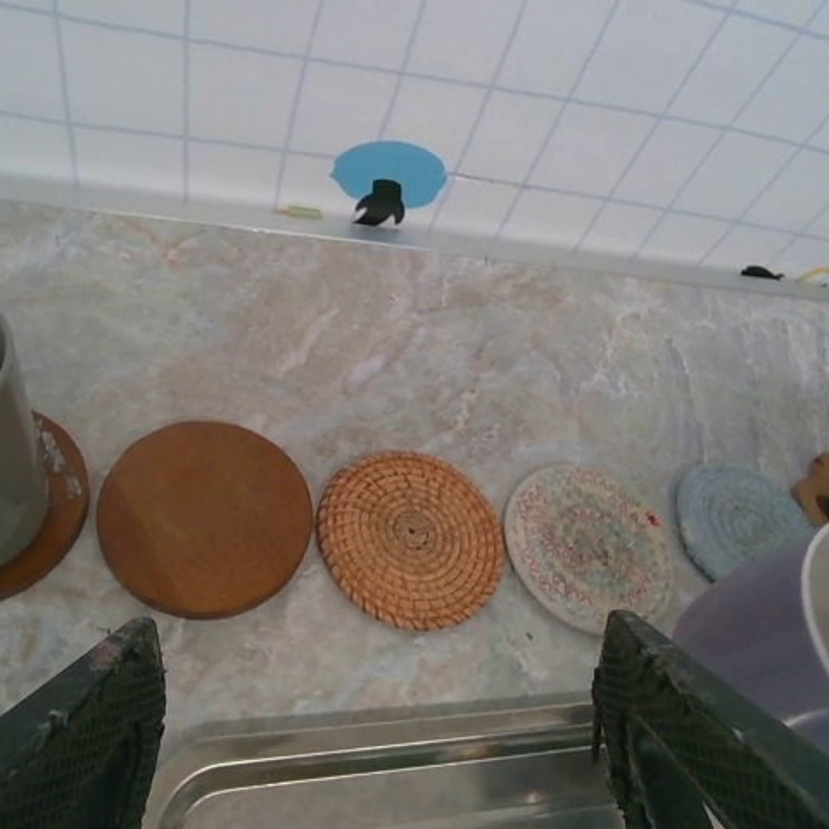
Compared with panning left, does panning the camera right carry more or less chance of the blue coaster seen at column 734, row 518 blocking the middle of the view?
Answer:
more
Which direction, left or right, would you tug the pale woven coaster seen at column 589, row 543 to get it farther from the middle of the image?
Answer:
right
